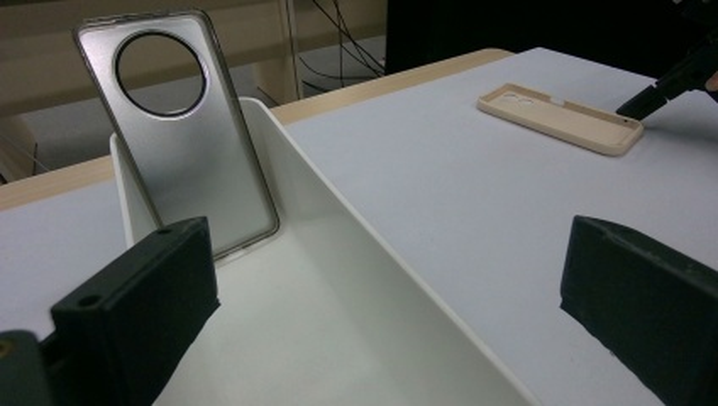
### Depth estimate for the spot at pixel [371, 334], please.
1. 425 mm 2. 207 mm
2

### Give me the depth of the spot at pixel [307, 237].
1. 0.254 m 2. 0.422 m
1

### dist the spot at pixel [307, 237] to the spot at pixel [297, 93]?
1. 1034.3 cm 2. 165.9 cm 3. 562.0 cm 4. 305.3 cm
2

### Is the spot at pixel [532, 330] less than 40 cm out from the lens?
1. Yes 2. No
1

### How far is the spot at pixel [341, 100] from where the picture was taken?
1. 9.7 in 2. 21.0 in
2

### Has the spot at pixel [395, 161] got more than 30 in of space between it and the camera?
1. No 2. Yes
1

